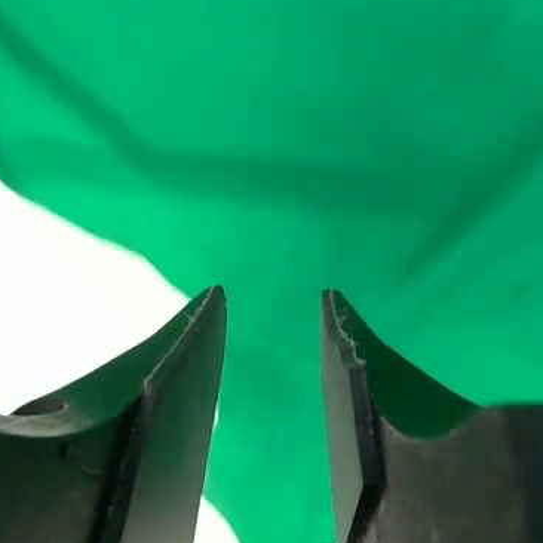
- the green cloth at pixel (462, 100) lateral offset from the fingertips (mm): 68 right
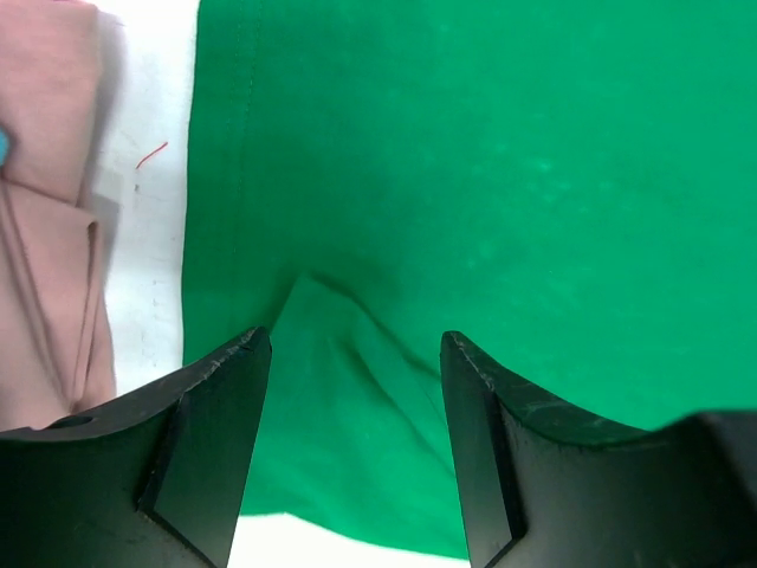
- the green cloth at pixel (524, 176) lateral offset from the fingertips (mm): 62 right
